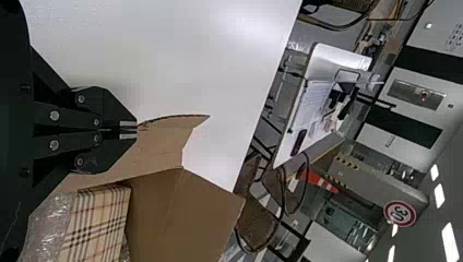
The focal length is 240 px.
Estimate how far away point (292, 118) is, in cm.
102.9
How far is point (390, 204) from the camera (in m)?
4.024
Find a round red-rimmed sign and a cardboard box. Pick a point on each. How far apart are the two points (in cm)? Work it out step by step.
Round red-rimmed sign: at (399, 211), depth ≈ 397.1 cm
Cardboard box: at (183, 211), depth ≈ 25.5 cm
Difference in the image plane ≈ 316.7 cm
Depth difference = 397.1 − 25.5 = 371.6 cm
Total distance = √(difference in the image plane² + depth difference²) = √(316.7² + 371.6²) = 488.2 cm
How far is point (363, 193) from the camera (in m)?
7.287
